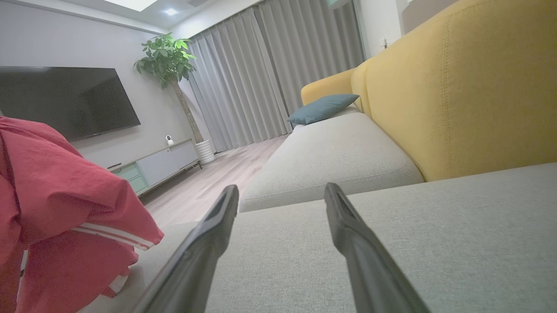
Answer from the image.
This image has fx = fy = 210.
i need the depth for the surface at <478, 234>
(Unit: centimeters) about 23.7cm
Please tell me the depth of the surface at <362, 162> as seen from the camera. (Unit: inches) about 24.6in
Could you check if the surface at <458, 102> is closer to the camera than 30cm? no
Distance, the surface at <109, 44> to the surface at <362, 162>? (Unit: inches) about 138.8in
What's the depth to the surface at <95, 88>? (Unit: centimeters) about 230.6cm
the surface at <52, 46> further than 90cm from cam yes
